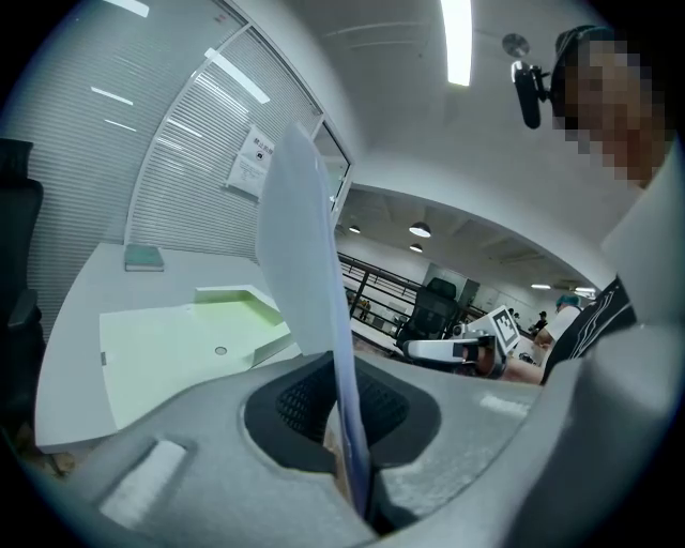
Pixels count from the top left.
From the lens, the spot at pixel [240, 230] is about 1.2 metres away.
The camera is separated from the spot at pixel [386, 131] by 2.2 metres.
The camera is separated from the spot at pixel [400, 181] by 2.1 metres.
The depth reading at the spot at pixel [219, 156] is 0.8 metres.
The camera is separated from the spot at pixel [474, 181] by 1.7 metres.
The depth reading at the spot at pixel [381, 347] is 2.1 metres.
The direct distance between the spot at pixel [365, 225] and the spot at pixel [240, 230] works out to 5.3 metres.
